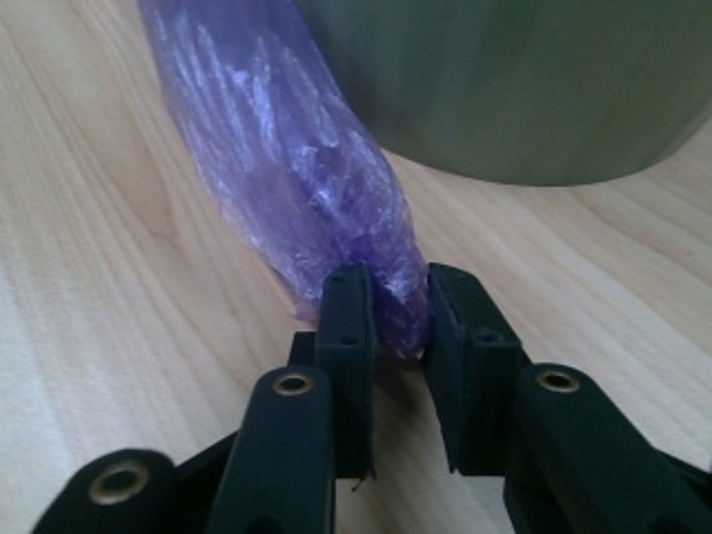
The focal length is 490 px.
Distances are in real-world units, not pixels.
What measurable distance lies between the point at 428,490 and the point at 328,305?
1.87 inches

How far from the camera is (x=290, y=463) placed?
53mm

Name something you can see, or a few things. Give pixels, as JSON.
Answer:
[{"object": "gathered film", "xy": [330, 190]}]

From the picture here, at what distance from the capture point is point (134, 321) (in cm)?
11.5

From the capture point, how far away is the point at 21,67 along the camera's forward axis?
16.5 cm

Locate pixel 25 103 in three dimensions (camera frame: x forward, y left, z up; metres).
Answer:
(0.156, 0.107, 0.053)

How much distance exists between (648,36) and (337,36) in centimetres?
7.0

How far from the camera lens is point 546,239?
0.446ft

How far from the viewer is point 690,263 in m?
0.13

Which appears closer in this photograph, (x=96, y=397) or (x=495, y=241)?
(x=96, y=397)

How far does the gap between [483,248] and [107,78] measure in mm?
137

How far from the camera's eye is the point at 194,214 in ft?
0.43

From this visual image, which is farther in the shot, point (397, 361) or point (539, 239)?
point (539, 239)

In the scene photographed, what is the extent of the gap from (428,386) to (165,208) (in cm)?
8.8

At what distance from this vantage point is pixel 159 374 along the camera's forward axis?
0.11 m

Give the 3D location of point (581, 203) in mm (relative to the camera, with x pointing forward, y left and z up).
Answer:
(144, -67, 19)

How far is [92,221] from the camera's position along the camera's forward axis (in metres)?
0.13

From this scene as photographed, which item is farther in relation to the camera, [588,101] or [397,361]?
[588,101]
